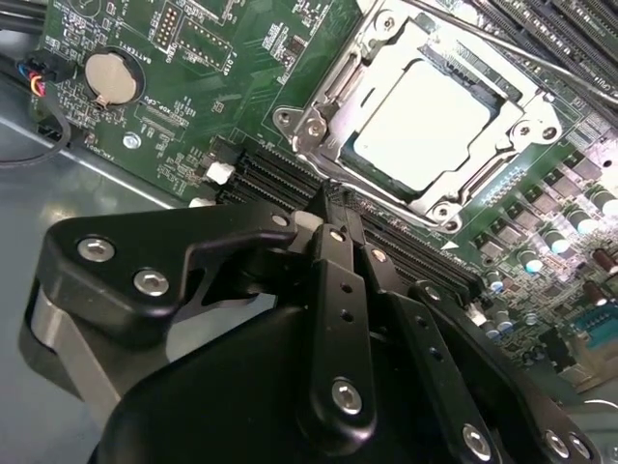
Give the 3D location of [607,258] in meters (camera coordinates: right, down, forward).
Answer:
(0.144, 0.014, 0.182)

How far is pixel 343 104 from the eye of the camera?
14.9 centimetres

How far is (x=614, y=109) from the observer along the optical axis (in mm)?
147

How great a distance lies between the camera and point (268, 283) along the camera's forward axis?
0.111 meters

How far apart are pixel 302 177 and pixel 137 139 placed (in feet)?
0.246

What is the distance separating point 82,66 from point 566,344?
10.75 inches

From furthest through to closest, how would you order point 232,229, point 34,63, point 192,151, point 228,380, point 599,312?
point 599,312
point 192,151
point 34,63
point 232,229
point 228,380

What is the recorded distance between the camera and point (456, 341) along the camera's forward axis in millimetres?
102

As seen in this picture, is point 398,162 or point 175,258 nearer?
point 175,258

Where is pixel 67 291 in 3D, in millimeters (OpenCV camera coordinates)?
(-42, 11, 66)

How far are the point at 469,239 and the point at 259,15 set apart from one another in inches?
5.39

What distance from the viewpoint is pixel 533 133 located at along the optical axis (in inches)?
5.96

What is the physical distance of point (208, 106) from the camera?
0.522 ft

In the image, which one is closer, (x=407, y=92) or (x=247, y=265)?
(x=247, y=265)

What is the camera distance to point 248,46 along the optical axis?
145 mm

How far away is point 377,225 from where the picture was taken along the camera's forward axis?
0.601ft

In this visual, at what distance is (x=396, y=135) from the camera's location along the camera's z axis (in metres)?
0.153

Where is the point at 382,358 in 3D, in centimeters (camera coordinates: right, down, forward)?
(1.7, 2.9, 8.6)

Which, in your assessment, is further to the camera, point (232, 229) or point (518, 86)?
point (518, 86)

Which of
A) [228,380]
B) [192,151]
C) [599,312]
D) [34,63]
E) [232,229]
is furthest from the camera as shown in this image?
[599,312]

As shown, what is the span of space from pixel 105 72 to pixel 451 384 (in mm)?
159

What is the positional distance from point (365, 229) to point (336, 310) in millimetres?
107
